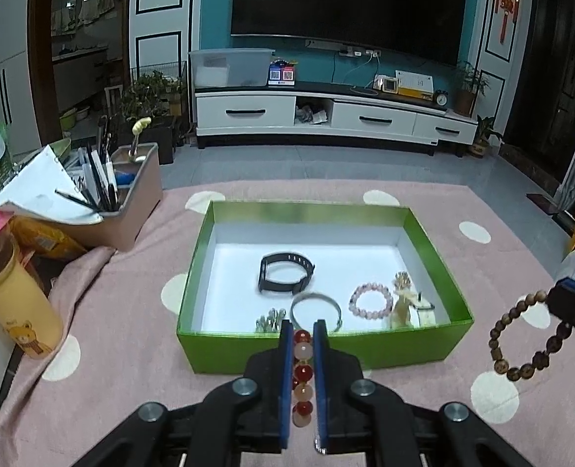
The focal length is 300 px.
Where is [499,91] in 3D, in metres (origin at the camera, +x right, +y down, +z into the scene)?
(1.871, -1.318, 2.010)

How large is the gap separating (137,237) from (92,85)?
11.339ft

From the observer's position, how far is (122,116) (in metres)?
1.612

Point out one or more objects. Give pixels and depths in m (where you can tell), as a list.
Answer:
- silver bangle [315, 308]
- pink polka-dot cloth [128, 333]: 0.297 m
- yellow bear bottle [18, 301]
- pen tray [128, 203]: 0.394 m
- green box [392, 348]: 0.254 m
- pink bead bracelet [370, 299]

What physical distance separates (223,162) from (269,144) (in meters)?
0.381

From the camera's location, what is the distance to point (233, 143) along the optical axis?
74.10 inches

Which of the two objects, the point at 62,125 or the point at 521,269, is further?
the point at 62,125

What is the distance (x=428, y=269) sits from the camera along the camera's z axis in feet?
1.125

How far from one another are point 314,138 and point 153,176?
1.603 m

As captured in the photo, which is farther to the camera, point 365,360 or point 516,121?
point 516,121

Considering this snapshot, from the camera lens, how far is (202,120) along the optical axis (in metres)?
1.705

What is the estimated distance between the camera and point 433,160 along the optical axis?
2.014 metres

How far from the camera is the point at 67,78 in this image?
209.2 centimetres

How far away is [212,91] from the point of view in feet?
5.251

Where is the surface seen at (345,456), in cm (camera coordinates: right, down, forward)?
(4.9, 19.4, 20.8)

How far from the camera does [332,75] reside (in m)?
1.927

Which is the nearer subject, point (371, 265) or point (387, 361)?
point (387, 361)

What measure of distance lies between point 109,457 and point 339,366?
0.073 m
